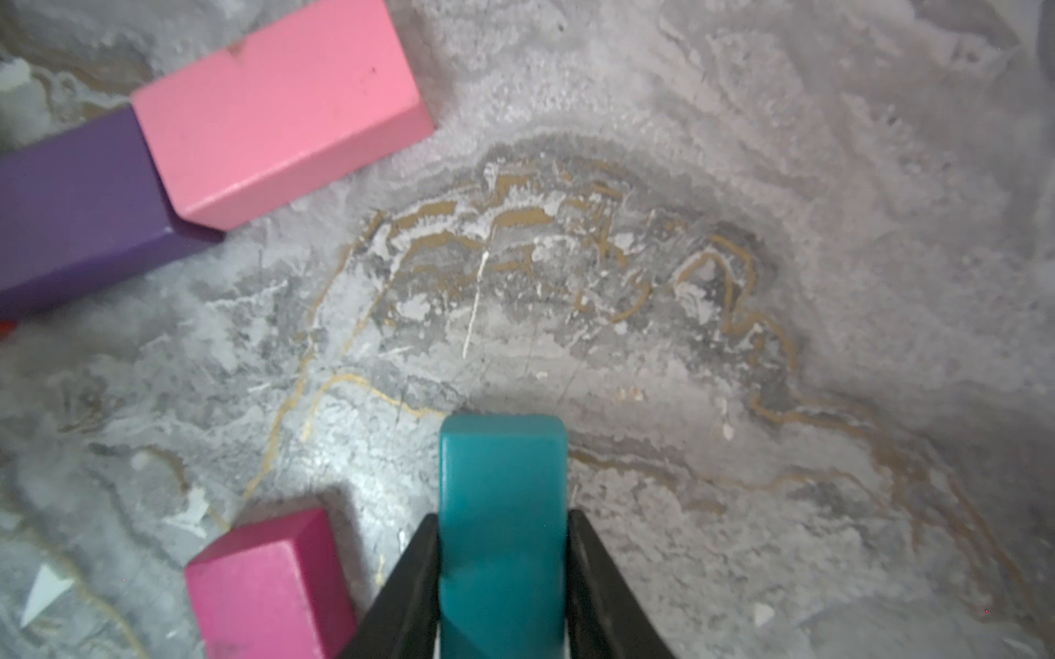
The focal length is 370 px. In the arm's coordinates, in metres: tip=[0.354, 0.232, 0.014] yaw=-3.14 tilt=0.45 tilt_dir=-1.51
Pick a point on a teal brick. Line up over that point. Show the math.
Teal brick: pixel (502, 484)
Spot straight below the gripper: (509, 535)
Gap right in the picture: about -0.001 m
Gap up in the picture: about 0.018 m
Picture right, in the arm's axes = (cos(yaw), sin(yaw)) = (cos(-3.14), sin(-3.14)) = (-1.000, -0.002)
Picture up, in the arm's axes = (-sin(yaw), cos(yaw)) = (0.002, -1.000)
Move = gap right * picture right + gap up * picture up = -0.001 * (-1.000, -0.002) + 0.018 * (0.002, -1.000) = (0.001, -0.018) m
Goal = tip + move = (0.354, 0.232) + (0.001, -0.018) = (0.355, 0.214) m
Length of the move = sqrt(0.001^2 + (-0.018)^2) = 0.018 m
Lined up before the move (within 0.02 m)? 0.018 < 0.02, so yes
